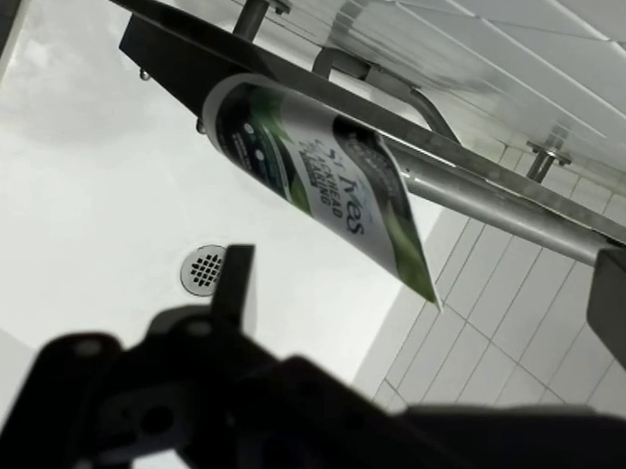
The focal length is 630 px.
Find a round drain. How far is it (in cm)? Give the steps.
Location: (202, 265)
Edge pixels: (193, 293), (208, 245)
Apparent size = √((208 - 193)² + (293 - 245)²) = 50 px
Physical size ≈ 10.8 cm
Depth = focal length · physical size / apparent size = 630 · 10.8 / 50 = 136.1 cm
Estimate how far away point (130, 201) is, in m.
1.159
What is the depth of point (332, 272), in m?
1.448
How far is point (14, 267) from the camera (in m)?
1.103
